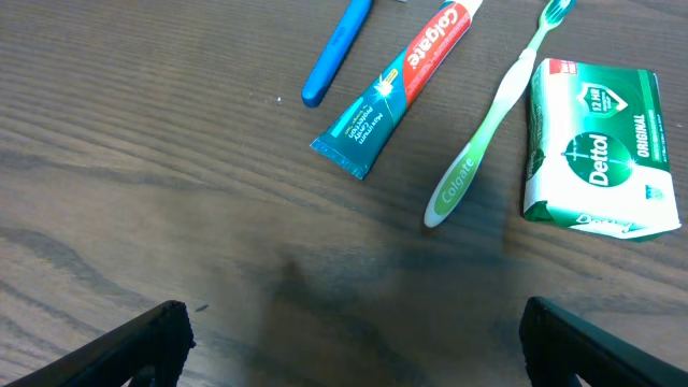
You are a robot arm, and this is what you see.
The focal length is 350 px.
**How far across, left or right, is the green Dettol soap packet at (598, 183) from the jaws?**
It comes to 110 millimetres right.

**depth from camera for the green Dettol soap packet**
I'd say 150 millimetres.

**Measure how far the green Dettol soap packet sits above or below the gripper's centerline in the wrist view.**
About 11 millimetres up.

